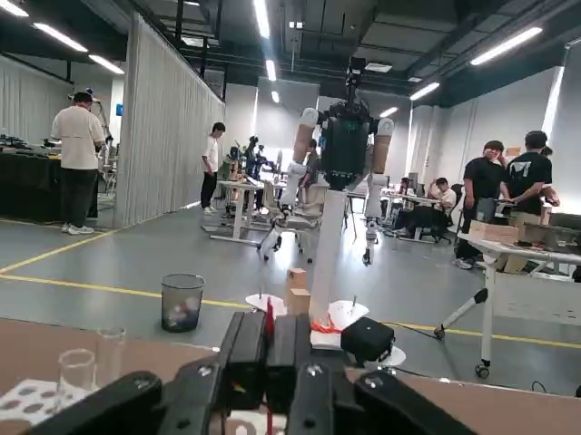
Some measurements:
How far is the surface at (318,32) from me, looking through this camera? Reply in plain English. From where the picture was taken, the surface at (318,32) is about 6.41 metres away.
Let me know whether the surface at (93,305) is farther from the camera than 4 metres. No
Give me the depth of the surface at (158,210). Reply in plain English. The z-distance from the camera to the surface at (158,210) is 5.47 metres.
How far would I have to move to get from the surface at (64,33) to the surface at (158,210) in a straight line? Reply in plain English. The vector from the surface at (64,33) to the surface at (158,210) has a length of 3.77 metres.
